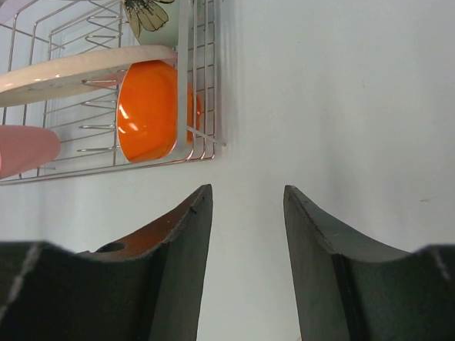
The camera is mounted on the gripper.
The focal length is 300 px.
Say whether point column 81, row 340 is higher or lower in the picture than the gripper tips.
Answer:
In the picture, point column 81, row 340 appears lower than the gripper tips.
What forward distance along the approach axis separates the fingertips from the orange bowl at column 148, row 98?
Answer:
About 11.7cm, forward only.
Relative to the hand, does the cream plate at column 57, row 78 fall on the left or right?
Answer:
I'd say left.
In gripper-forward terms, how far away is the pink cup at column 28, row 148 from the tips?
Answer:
19.1cm along the approach axis.
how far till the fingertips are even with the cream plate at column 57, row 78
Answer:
The cream plate at column 57, row 78 is 10.7cm ahead.
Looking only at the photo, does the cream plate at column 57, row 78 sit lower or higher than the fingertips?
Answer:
In the photo, the cream plate at column 57, row 78 appears higher than the fingertips.
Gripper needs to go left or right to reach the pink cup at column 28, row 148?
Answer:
I'm going with left.
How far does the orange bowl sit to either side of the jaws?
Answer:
Should be 8.4cm left.
